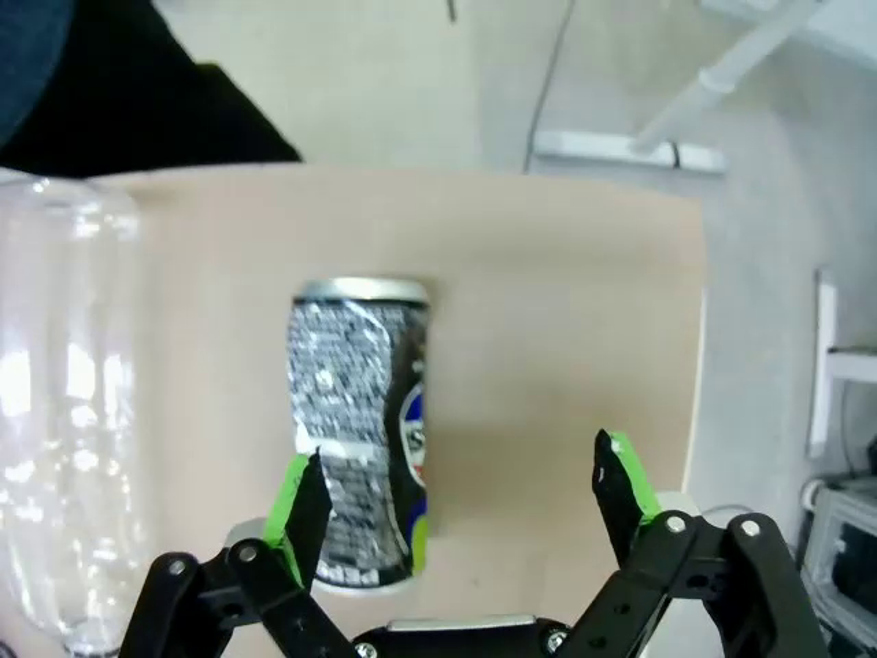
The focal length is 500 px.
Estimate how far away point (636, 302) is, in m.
0.20
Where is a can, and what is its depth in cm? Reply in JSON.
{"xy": [358, 329], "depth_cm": 15.7}
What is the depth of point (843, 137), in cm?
108.2
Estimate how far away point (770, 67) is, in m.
1.08
